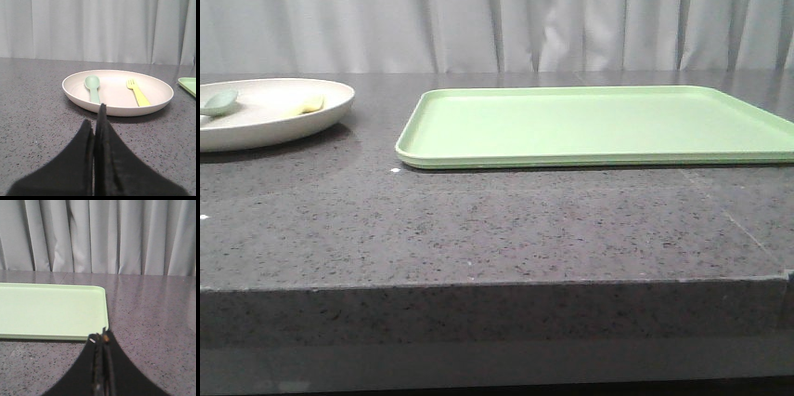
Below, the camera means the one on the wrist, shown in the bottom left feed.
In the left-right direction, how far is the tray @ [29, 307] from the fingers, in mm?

I'd say 149 mm left.

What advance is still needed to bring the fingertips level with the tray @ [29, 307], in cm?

Estimated 29.1 cm.

